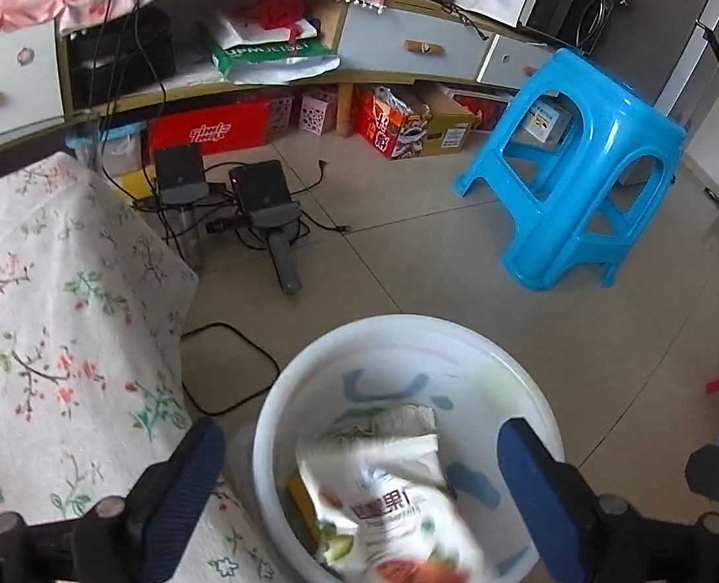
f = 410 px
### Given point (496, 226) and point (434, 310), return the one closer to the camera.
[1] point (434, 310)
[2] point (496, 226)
[1] point (434, 310)

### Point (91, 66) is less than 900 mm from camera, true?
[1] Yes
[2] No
[1] Yes

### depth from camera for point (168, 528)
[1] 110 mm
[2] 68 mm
[2] 68 mm

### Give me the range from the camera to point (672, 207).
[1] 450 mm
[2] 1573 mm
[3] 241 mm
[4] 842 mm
[2] 1573 mm

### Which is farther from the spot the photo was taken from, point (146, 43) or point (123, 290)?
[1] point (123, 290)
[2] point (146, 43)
[2] point (146, 43)

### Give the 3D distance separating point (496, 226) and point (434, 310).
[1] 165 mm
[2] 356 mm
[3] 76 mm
[2] 356 mm

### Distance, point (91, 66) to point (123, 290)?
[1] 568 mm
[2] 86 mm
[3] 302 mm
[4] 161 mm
[1] 568 mm

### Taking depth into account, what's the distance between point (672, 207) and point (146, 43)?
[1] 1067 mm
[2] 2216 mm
[2] 2216 mm

